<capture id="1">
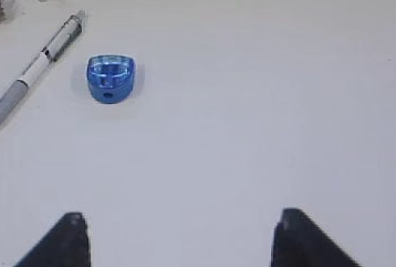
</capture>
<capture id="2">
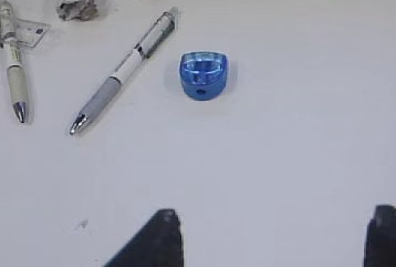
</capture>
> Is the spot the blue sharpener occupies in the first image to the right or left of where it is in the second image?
left
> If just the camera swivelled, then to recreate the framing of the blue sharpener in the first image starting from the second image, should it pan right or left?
right
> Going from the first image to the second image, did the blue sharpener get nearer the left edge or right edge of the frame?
right edge
